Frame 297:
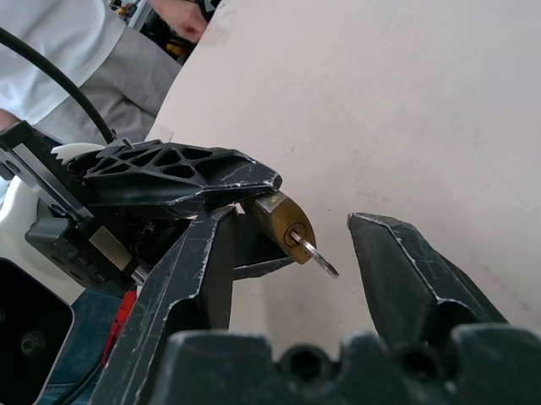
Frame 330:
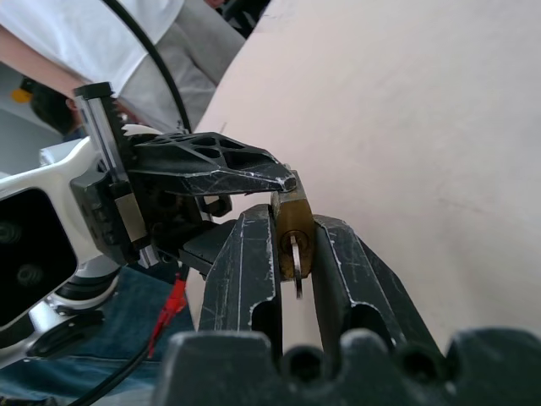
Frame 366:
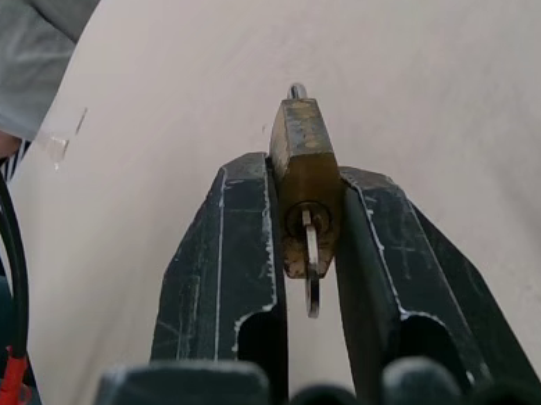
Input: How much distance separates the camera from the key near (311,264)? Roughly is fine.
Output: 9 centimeters
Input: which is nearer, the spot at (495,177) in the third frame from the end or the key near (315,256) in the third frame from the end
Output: The key near (315,256) in the third frame from the end
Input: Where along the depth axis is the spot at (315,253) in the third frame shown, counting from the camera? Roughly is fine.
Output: 9 centimeters
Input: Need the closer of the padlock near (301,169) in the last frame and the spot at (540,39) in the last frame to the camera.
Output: The padlock near (301,169) in the last frame
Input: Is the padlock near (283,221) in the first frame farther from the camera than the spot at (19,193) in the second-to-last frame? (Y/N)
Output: N
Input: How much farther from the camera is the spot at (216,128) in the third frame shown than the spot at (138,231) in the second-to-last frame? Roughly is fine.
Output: 17 centimeters
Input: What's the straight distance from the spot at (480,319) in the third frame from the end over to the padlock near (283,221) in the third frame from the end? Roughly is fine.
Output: 5 centimeters
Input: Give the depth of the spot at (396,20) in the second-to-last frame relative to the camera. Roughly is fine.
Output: 27 centimeters
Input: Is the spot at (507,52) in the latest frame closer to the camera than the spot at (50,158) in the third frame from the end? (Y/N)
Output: N
